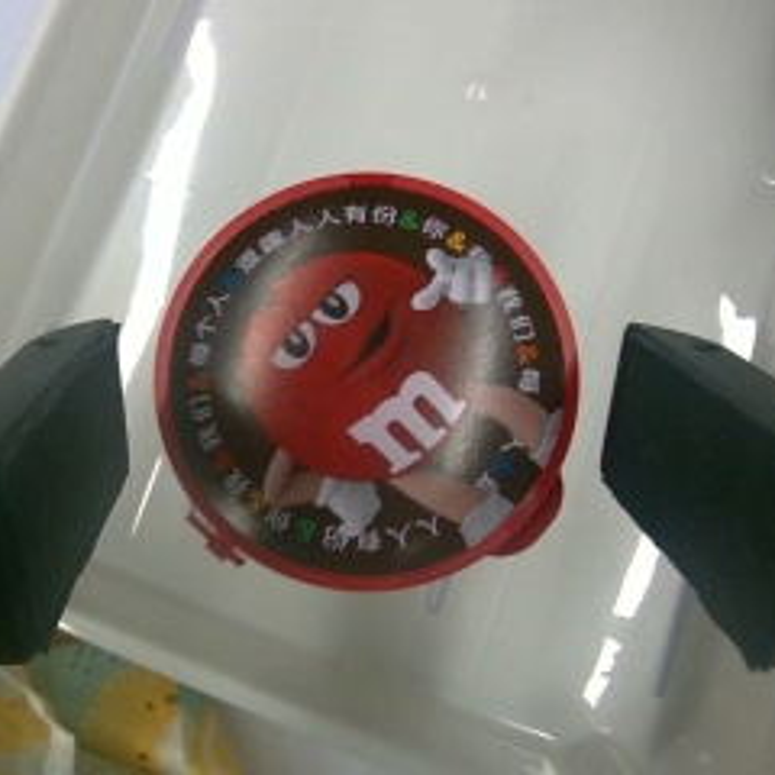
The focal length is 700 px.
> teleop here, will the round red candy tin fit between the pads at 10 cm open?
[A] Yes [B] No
A
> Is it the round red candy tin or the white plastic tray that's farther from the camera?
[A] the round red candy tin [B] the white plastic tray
B
